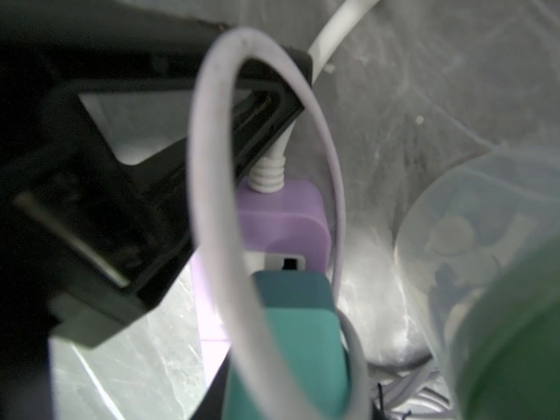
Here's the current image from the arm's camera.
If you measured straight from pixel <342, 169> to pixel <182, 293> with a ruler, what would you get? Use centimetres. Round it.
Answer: I get 11 centimetres.
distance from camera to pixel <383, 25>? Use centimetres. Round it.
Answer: Maybe 8 centimetres.
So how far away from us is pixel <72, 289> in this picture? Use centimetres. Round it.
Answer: Estimated at 5 centimetres.
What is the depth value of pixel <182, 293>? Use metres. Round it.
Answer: About 0.14 metres.
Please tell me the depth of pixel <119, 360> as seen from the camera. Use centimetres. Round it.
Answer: Estimated at 17 centimetres.
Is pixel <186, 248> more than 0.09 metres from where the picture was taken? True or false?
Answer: false
